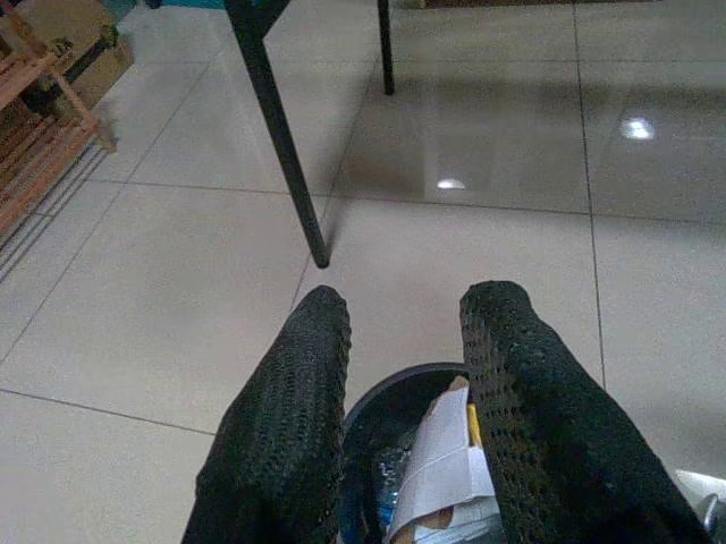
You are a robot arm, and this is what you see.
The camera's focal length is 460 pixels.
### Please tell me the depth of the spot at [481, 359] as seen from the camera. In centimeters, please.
8.4 cm

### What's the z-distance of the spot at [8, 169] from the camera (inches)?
40.1 in

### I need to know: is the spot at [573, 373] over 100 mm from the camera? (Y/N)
N

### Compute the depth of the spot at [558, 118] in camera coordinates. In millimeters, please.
1036 mm

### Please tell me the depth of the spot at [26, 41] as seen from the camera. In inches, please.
37.4 in

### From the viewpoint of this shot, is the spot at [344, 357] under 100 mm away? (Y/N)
Y

